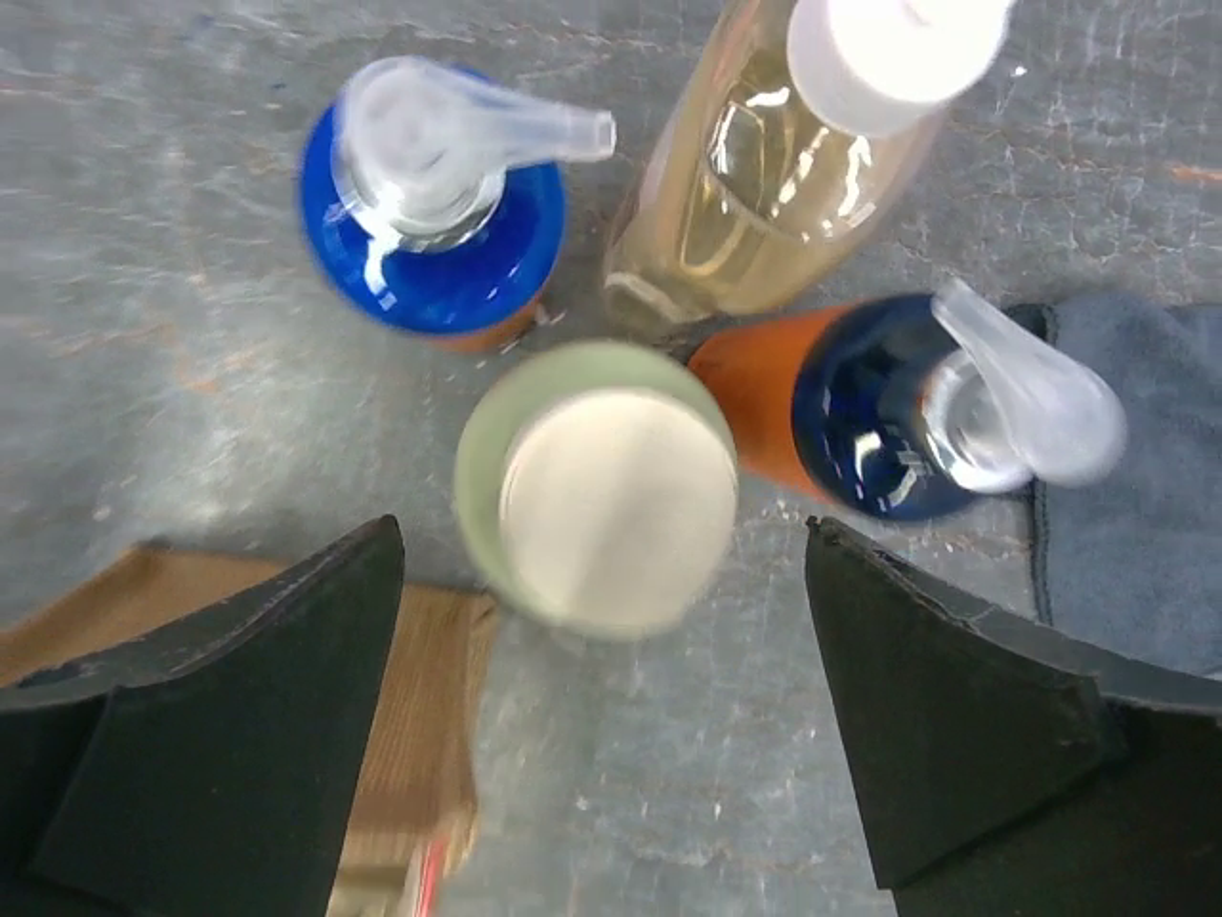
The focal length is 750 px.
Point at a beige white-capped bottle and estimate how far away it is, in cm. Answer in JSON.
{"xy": [804, 123], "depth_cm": 13.5}
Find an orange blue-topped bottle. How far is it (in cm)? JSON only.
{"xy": [430, 176], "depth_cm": 11.6}
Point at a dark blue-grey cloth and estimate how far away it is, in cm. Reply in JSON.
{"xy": [1127, 554], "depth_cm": 33.0}
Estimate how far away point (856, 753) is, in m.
0.121
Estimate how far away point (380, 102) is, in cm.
10.9
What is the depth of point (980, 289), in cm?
31.3
